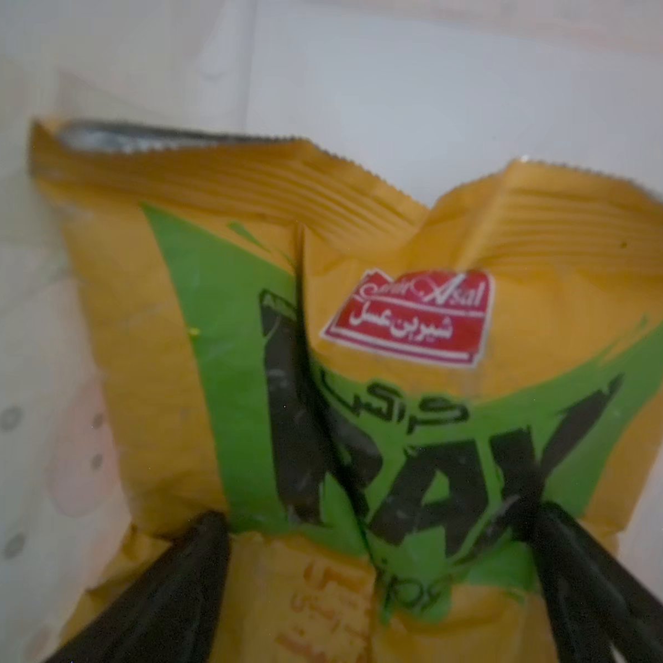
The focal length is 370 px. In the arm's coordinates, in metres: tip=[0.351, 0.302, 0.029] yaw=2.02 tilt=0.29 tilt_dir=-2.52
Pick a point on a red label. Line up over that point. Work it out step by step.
Red label: at (418, 316)
Spot straight below the gripper: (375, 526)
Gap right in the image ≈ 0.009 m
Gap up in the image ≈ 0.055 m
Image right, in the arm's axes = (cos(yaw), sin(yaw)) = (cos(2.02), sin(2.02)) = (-0.434, 0.901)
Image up, in the arm's axes = (-sin(yaw), cos(yaw)) = (-0.901, -0.434)
Move = gap right · image right + gap up · image up = 0.009 · (-0.434, 0.901) + 0.055 · (-0.901, -0.434) = (-0.053, -0.016) m
Goal = tip + move = (0.351, 0.302) + (-0.053, -0.016) = (0.298, 0.286) m
Distance to move = √((-0.053)² + (-0.016)²) = 0.055 m
Lined up before moving (within 0.02 m)? 0.055 ≥ 0.02, so no
